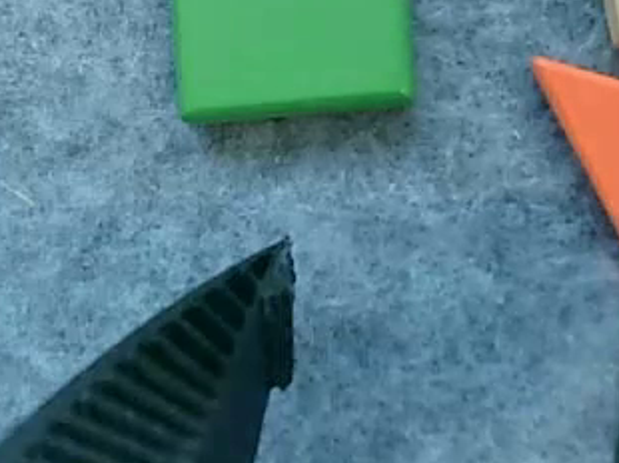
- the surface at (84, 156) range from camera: 0.141 m
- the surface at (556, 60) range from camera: 0.129 m
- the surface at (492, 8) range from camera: 0.131 m
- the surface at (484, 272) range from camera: 0.132 m
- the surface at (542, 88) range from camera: 0.123 m
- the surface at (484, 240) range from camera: 0.131 m
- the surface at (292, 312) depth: 0.122 m
